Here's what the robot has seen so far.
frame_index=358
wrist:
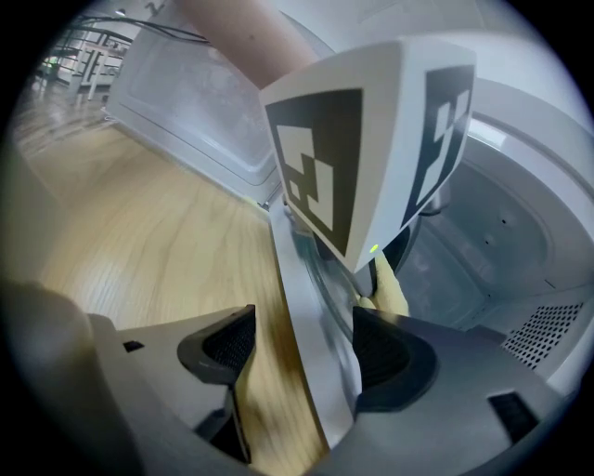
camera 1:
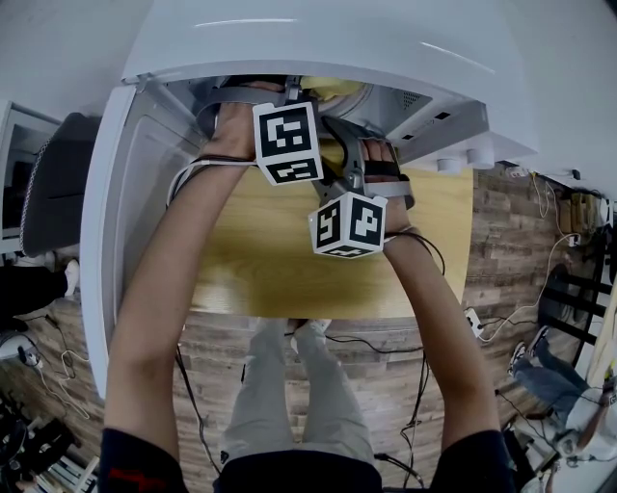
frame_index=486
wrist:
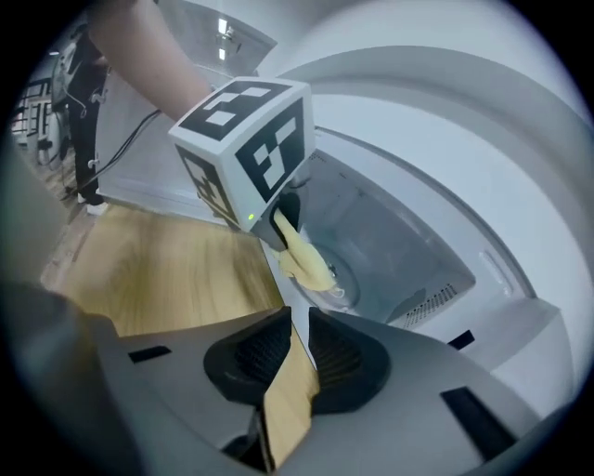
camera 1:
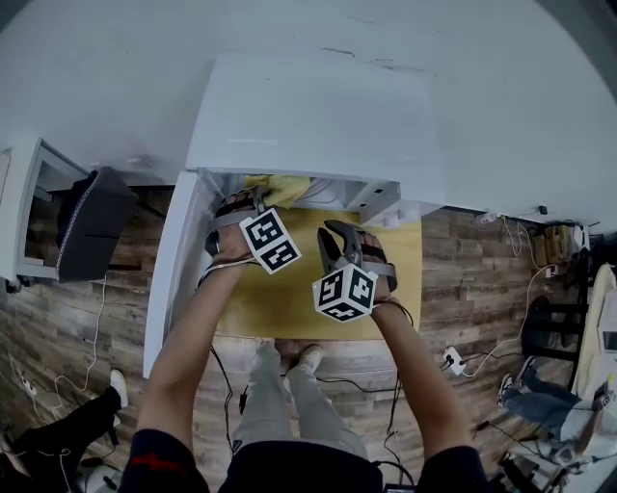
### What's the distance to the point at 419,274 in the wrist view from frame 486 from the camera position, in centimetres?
27.0

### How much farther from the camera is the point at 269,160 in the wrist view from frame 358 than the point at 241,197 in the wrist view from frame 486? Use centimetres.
10.6

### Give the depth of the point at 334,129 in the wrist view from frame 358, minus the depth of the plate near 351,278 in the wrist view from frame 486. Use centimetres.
-29.1

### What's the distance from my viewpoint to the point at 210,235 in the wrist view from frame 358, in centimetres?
13.4

